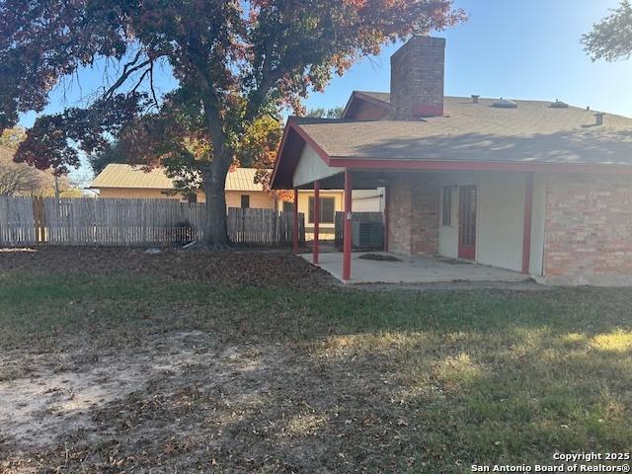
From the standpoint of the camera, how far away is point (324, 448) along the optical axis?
291 cm

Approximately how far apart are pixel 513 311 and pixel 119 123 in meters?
13.2

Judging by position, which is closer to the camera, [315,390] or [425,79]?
[315,390]

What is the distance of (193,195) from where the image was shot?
80.7 feet

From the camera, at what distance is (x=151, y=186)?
26.2 meters

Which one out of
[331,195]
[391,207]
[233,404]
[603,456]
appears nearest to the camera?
[603,456]

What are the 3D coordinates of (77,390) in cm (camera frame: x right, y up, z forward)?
(-195, -126, 384)

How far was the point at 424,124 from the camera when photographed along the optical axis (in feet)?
36.2

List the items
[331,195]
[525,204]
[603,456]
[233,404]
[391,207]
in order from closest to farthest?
[603,456]
[233,404]
[525,204]
[391,207]
[331,195]

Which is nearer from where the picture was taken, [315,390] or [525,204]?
[315,390]

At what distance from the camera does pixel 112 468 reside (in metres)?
2.71

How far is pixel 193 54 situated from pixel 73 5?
10.7 feet

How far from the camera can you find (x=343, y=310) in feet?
21.3

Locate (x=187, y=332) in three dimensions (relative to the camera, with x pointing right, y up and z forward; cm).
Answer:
(-153, -113, 557)

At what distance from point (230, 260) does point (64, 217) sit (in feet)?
23.9

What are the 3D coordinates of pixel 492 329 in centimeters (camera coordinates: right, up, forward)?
(209, -109, 556)

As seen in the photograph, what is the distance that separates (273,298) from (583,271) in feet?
19.1

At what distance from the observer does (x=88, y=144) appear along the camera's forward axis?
14.8 meters

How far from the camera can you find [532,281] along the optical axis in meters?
8.92

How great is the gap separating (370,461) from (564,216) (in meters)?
7.39

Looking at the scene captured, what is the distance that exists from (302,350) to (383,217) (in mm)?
11402

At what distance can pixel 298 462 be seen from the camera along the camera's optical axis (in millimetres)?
2768

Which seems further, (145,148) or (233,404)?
(145,148)
